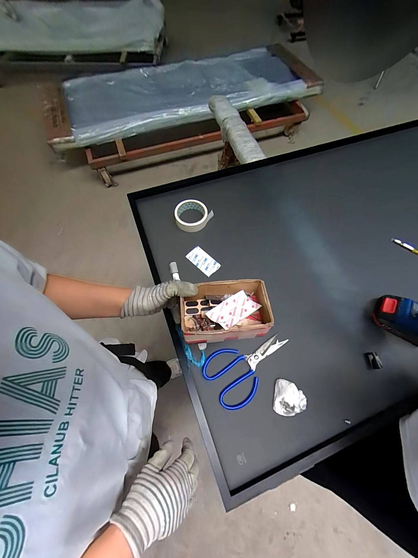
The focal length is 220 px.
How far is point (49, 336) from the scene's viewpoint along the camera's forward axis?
24.6 cm

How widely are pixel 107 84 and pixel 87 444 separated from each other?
216.0 cm

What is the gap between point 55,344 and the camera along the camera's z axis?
0.247 metres

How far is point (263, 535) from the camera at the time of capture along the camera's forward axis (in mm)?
1025

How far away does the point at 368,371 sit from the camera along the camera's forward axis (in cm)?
49.7

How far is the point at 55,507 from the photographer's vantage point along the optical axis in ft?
0.665

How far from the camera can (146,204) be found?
69.6 cm

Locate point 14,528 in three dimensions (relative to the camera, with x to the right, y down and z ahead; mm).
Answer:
(-153, 197, 174)

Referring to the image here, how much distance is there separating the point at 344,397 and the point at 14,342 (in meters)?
0.581

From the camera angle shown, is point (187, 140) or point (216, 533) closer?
point (216, 533)

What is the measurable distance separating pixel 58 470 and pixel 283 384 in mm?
390

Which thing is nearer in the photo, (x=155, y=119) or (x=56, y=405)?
(x=56, y=405)

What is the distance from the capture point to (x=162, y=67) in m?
1.936

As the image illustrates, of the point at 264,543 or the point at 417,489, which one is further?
the point at 264,543

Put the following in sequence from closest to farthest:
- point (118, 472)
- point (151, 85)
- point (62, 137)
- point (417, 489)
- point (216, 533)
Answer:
point (118, 472), point (417, 489), point (216, 533), point (62, 137), point (151, 85)

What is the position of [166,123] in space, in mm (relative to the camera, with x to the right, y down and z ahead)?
(-355, -1290, 1845)

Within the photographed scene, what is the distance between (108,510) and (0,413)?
0.731 feet

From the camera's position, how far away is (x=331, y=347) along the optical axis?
54.1 centimetres

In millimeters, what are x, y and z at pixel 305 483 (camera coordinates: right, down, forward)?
(473, 1004, 1088)

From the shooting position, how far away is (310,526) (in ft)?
3.453

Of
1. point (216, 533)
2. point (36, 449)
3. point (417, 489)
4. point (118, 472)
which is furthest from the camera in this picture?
point (216, 533)

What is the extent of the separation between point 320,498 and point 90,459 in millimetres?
1409

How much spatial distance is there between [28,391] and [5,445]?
4.1cm
